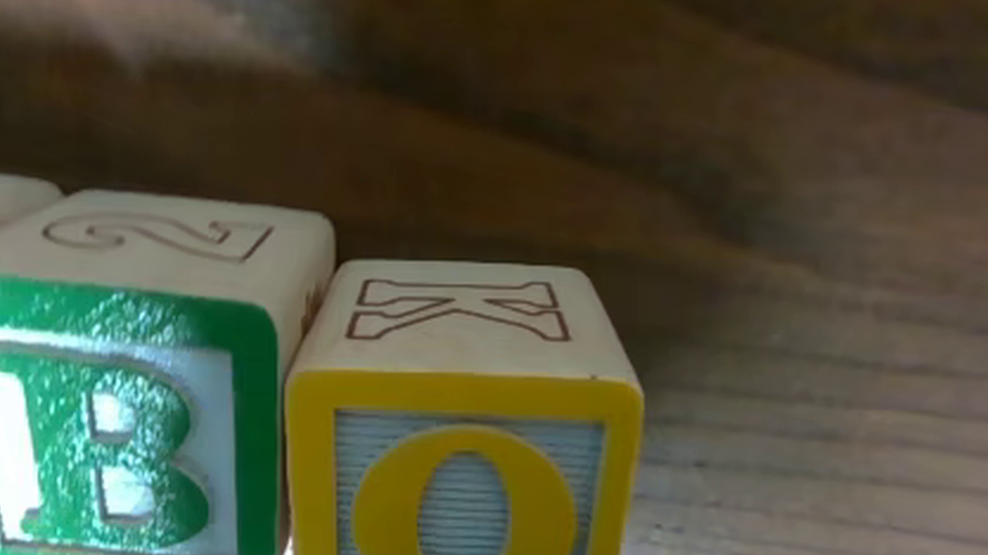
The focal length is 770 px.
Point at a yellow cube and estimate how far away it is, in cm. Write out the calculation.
Pixel: (465, 392)
Edge pixels: (290, 449), (633, 462)
Apparent size = sqrt((633 - 290)^2 + (462 - 449)^2) = 343 px
Real size ≈ 2.9 cm
Depth = focal length * real size / apparent size = 770 * 2.9 / 343 = 6.5 cm
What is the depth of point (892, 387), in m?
0.094
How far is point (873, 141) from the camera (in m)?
0.082
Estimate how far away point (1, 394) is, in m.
0.064
